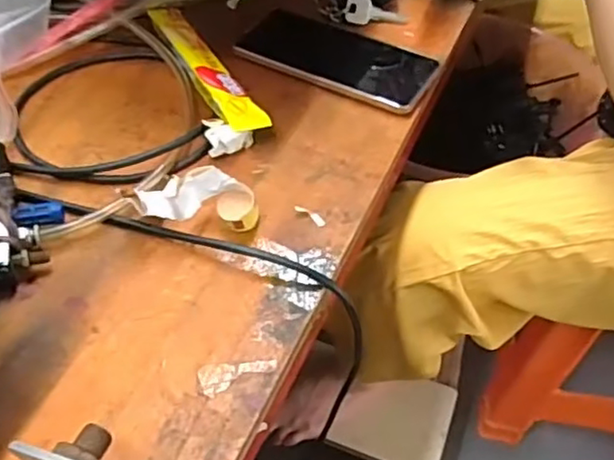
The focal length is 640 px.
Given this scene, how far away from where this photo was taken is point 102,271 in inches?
15.70

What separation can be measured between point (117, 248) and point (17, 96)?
198 mm

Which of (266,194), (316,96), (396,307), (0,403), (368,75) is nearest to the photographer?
(0,403)

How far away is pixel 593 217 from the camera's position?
0.576 metres

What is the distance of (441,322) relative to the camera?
60.0 cm

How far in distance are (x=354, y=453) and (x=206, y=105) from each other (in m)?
0.563

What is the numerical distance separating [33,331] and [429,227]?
32.2 centimetres

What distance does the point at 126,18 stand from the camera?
21.63 inches

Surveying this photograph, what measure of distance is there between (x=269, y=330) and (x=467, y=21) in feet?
1.281

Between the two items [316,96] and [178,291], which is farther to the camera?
[316,96]

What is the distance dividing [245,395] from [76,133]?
10.25 inches

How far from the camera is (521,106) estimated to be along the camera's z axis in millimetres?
826

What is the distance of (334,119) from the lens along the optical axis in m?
0.505

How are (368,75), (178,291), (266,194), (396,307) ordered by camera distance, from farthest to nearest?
(368,75)
(396,307)
(266,194)
(178,291)

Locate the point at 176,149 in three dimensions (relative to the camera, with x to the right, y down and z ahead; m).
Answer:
(-0.097, -0.059, 0.471)

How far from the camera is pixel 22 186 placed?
17.17 inches

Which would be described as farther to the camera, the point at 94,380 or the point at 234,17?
the point at 234,17

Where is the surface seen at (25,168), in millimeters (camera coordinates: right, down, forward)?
(-202, -44, 452)

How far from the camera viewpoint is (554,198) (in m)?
0.575

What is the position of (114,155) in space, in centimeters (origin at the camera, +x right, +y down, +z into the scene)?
(-14.3, -5.5, 47.0)

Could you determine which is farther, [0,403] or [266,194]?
[266,194]

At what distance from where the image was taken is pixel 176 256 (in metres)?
0.409

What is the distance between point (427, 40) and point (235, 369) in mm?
373
